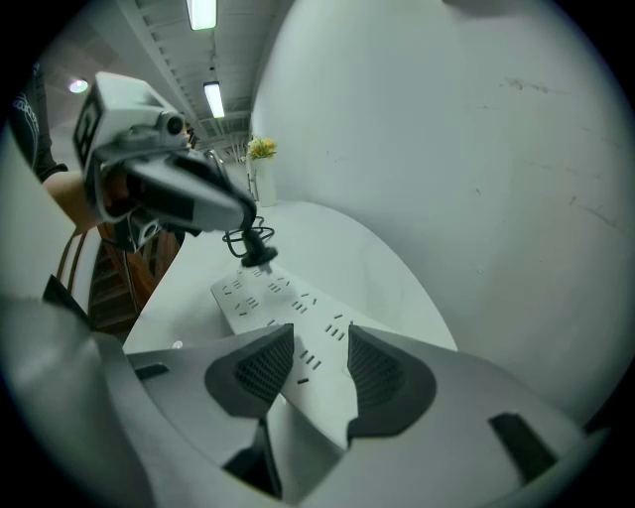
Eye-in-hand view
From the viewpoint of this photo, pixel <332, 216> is 48.5 centimeters away.
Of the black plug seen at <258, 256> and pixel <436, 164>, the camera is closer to the black plug seen at <258, 256>.
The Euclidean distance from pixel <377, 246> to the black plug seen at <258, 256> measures 24.6 centimeters.
